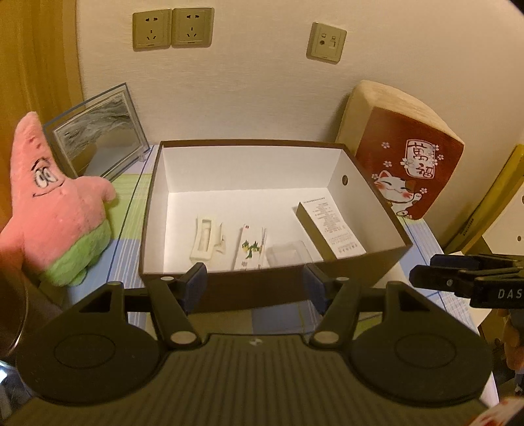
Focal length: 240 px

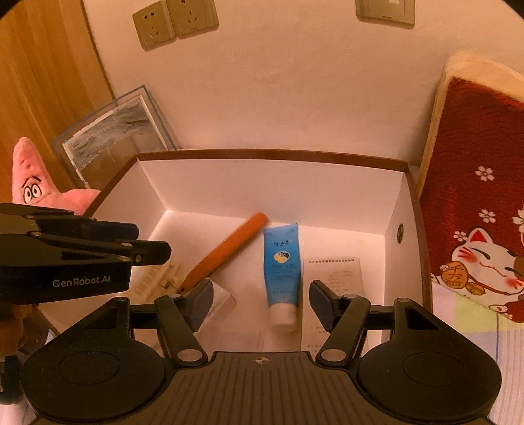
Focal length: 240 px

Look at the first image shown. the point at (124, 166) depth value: 47.8 cm.
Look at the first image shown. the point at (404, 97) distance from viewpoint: 42.3 cm.
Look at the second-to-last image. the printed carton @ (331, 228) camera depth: 39.7 cm.
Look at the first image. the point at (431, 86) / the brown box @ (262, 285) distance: 75.3 cm.
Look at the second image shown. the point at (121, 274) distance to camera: 11.3 cm.
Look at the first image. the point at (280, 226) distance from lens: 43.2 cm.
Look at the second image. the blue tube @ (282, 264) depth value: 27.7 cm.
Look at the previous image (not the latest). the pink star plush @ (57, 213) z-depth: 23.1 cm.
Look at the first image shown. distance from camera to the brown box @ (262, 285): 26.1 cm.
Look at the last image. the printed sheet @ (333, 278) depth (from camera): 22.9 cm.
